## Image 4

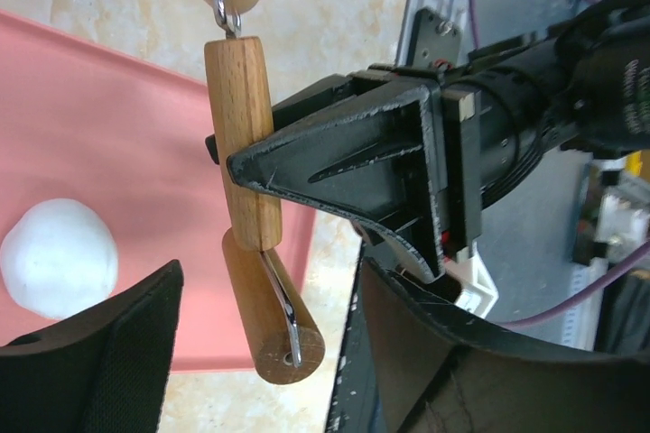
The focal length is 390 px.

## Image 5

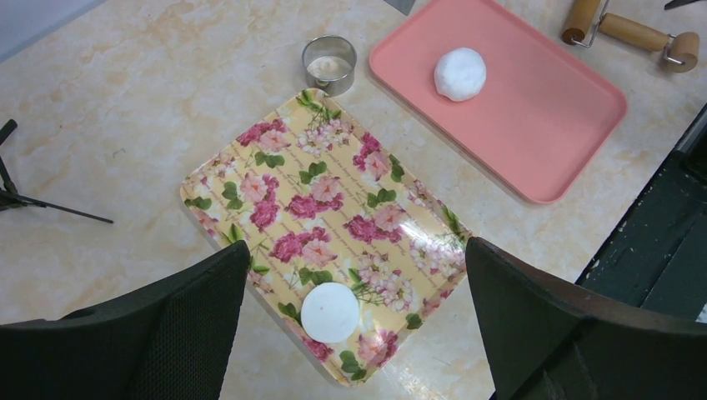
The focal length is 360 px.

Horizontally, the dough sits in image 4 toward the left.
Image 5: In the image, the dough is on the right.
